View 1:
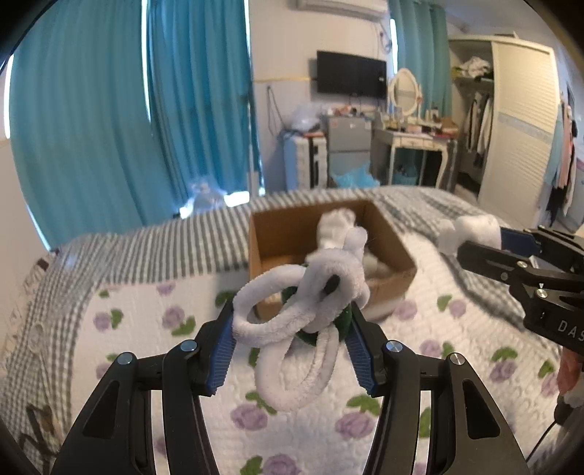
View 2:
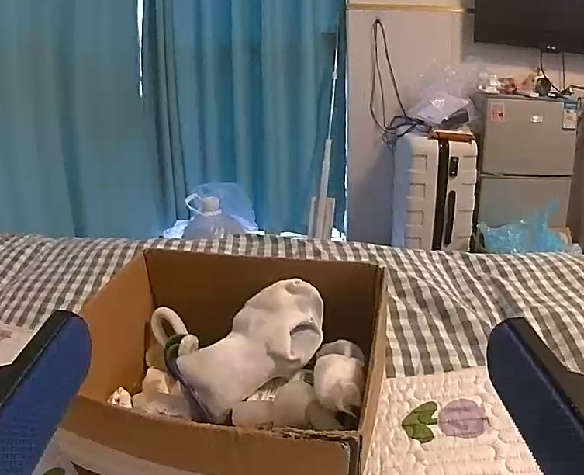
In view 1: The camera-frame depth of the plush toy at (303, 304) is one hundred millimetres.
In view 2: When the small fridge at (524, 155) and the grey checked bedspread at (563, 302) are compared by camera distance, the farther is the small fridge.
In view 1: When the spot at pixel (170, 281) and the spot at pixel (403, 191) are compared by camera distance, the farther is the spot at pixel (403, 191).
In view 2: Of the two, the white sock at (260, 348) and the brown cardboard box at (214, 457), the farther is the white sock.
